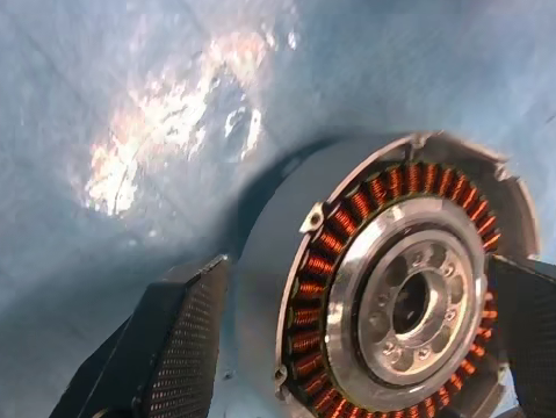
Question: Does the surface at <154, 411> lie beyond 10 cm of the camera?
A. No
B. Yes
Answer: A

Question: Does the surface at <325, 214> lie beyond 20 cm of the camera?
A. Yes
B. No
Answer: B

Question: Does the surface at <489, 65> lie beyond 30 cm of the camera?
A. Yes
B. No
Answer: B

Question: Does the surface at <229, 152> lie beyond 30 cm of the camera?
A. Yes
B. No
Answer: B

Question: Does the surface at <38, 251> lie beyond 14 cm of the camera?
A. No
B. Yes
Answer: A

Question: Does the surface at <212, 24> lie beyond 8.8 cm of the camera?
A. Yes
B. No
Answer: A

